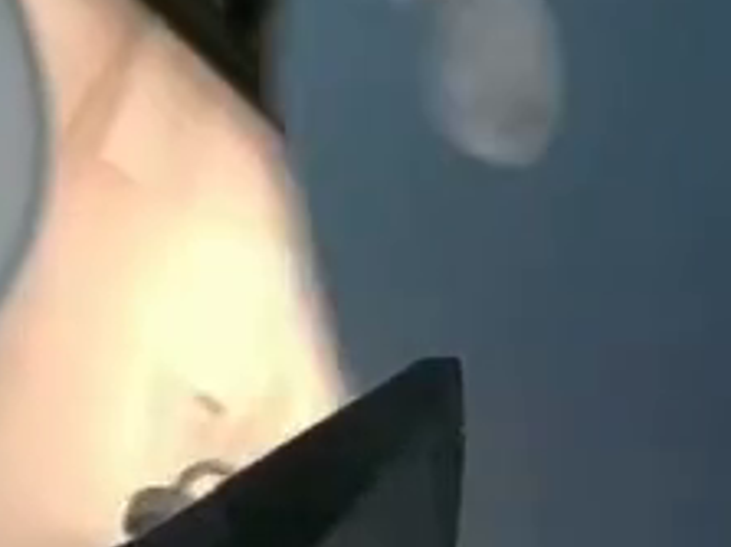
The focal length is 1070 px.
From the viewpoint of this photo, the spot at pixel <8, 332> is 40.4 centimeters away.
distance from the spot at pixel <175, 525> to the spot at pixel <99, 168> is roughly 41.0 centimeters
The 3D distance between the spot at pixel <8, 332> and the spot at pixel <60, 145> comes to 8.6 centimeters.
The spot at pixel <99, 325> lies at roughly 43.9 centimeters from the camera.
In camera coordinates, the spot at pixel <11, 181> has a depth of 42.3 centimeters.
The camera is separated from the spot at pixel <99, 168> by 46.7 centimeters.
